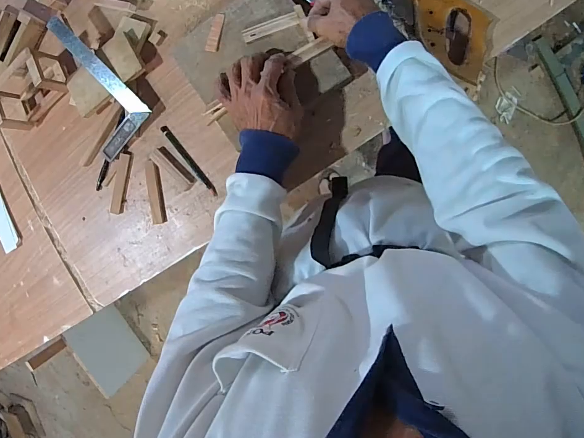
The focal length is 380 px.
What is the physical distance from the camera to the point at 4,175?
610 millimetres

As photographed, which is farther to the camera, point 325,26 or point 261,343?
point 325,26

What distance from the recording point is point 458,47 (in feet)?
1.52

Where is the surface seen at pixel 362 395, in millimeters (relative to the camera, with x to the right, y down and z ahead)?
(40, 96, 190)

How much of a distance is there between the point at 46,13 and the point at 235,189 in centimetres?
53.8

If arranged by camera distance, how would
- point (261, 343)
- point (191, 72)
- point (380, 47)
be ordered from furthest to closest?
point (191, 72) > point (380, 47) > point (261, 343)

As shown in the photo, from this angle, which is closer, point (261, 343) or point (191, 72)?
point (261, 343)

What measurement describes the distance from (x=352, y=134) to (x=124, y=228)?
0.39 metres

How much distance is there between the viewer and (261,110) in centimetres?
42.7

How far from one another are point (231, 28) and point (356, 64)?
18.3cm

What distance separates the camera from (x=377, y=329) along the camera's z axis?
256 mm

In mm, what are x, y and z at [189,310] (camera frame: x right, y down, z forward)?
(-103, 96, 376)

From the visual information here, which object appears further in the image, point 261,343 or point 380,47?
point 380,47

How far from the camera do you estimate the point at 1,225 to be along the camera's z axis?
0.62 metres

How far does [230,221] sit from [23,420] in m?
2.39

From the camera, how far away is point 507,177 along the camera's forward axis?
29.9 cm

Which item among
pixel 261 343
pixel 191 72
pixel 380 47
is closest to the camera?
pixel 261 343

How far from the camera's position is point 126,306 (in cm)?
147.3

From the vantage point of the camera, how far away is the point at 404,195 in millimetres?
488

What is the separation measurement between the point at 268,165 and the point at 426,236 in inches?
8.19

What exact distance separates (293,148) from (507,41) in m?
0.38

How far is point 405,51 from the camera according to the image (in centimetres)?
34.2

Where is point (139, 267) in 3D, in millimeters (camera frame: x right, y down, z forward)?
(-252, 84, 597)
